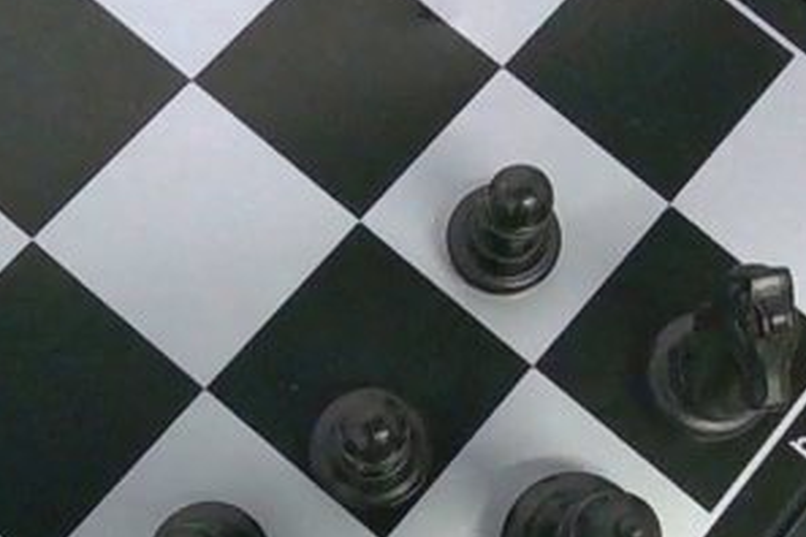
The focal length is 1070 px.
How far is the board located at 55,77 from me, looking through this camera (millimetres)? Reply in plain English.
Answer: The distance from the camera to the board located at 55,77 is 149 mm.
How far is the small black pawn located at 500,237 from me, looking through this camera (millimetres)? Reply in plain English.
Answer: The distance from the camera to the small black pawn located at 500,237 is 138 mm.
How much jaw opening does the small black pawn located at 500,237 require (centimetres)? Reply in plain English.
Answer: The real-world width of the small black pawn located at 500,237 is close to 1.5 cm.
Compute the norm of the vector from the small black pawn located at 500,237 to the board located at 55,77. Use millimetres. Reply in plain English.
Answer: Measured point to point, the small black pawn located at 500,237 and the board located at 55,77 are 68 mm apart.
